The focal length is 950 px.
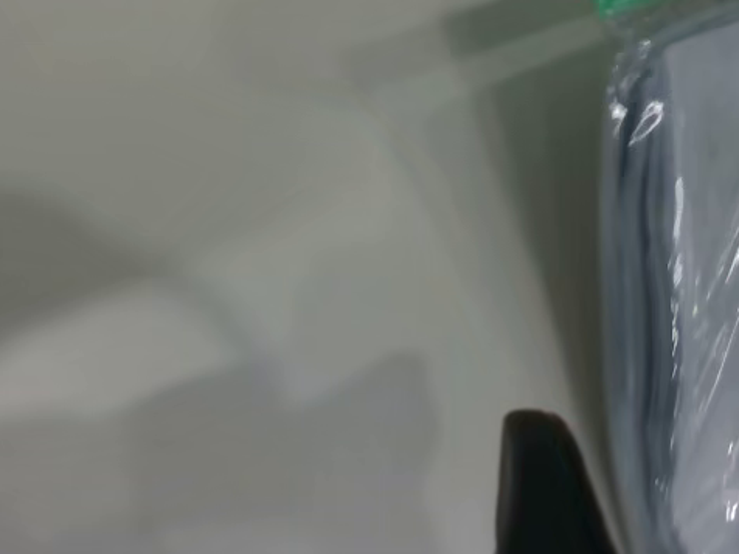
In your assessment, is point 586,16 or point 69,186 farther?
point 586,16

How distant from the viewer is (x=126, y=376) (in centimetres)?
18.2

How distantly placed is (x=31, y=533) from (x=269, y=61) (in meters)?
0.105

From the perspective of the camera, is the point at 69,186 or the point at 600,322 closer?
the point at 69,186

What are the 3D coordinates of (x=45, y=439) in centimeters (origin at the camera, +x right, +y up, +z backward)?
(-5.9, -3.0, -17.4)

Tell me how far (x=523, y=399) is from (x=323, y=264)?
0.062 metres

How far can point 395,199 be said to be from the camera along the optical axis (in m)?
0.214

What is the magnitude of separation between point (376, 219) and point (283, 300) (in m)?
0.029

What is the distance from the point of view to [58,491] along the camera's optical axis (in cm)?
17.4

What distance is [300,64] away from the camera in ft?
0.677

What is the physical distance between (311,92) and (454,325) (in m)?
0.062

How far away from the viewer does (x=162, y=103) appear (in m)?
0.191

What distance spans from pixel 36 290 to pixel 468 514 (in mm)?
107

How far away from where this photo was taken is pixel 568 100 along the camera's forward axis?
0.243 metres

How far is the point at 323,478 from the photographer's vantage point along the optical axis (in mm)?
200

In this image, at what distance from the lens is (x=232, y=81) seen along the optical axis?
7.81 inches

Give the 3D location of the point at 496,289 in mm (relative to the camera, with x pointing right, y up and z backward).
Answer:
(30, -3, -226)

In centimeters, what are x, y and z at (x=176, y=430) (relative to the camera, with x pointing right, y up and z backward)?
(-3.8, -3.0, -18.6)

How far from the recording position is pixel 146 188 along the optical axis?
0.615 feet

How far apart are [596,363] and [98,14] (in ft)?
0.472

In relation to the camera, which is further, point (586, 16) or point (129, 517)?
point (586, 16)
